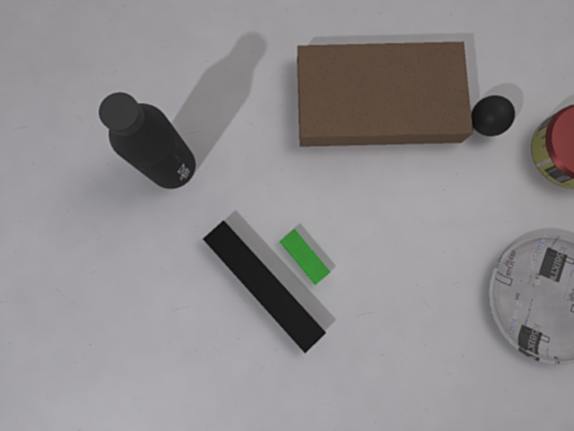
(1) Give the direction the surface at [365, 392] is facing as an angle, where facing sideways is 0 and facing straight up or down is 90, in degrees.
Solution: 90
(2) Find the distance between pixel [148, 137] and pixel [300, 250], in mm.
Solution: 187
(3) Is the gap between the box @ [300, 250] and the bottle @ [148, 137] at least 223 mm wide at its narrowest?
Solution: no
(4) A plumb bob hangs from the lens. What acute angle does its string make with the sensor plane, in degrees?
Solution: 81
